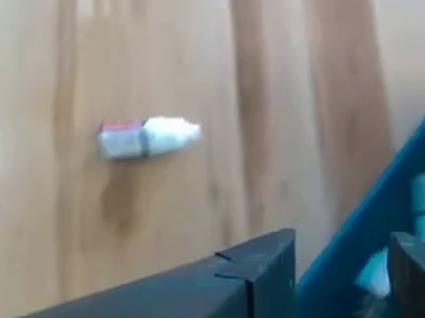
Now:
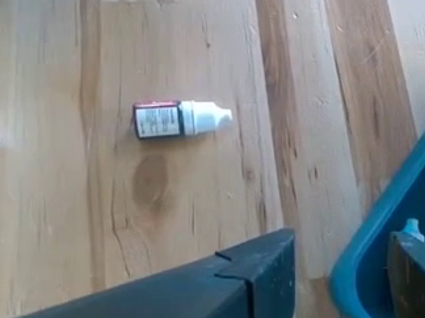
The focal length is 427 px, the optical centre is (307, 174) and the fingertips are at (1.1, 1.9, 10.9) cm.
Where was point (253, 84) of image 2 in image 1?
[224, 98]
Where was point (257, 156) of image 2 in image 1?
[225, 172]
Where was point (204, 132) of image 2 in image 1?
[170, 151]
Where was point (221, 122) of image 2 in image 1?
[188, 139]
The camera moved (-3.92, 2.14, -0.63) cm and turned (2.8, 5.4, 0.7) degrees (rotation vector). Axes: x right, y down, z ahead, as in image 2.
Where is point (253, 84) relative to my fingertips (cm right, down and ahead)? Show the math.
In image 1: (224, 98)
Lens distortion: small
With the camera's turn undone = (224, 98) rotated by (-2.8, -5.4, -0.7) degrees = (181, 119)
Parallax in x = 181 − 253 = -72 px
Pixels from centre = 181 − 307 = -126 px
Depth = (focal length × move right − pixels from centre × move ahead) ÷ parallax = (427 × (-3.92) − (-126) × (-0.63)) ÷ (-72) = (-1673.84 − 79.38) ÷ (-72) = -1753.22 ÷ (-72) = 24.4 cm
Right of the camera = (x − centre x) × depth ÷ focal length = (253 − 307) × 24.4 ÷ 427 = -3.1 cm
Down from the camera = (y − centre y) × depth ÷ focal length = (84 − 174) × 24.4 ÷ 427 = -5.1 cm
Offset = (right, down, depth) − fingertips = (-3.1, -5.1, 24.4) − (1.1, 1.9, 10.9) = (-4.2, -7.0, 13.5) cm
Between the fingers? no
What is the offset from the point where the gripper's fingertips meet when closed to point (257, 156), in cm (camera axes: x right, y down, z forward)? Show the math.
In image 1: (225, 172)
Lens distortion: small
With the camera's turn undone = (225, 172) rotated by (-2.8, -5.4, -0.7) degrees = (182, 194)
Parallax in x = 182 − 257 = -75 px
Pixels from centre = 182 − 307 = -125 px
Depth = (focal length × move right − pixels from centre × move ahead) ÷ parallax = (427 × (-3.92) − (-125) × (-0.63)) ÷ (-75) = (-1673.84 − 78.75) ÷ (-75) = -1752.59 ÷ (-75) = 23.4 cm
Right of the camera = (x − centre x) × depth ÷ focal length = (257 − 307) × 23.4 ÷ 427 = -2.7 cm
Down from the camera = (y − centre y) × depth ÷ focal length = (156 − 174) × 23.4 ÷ 427 = -1.0 cm
Offset = (right, down, depth) − fingertips = (-2.7, -1.0, 23.4) − (1.1, 1.9, 10.9) = (-3.8, -2.9, 12.5) cm
Between the fingers? no
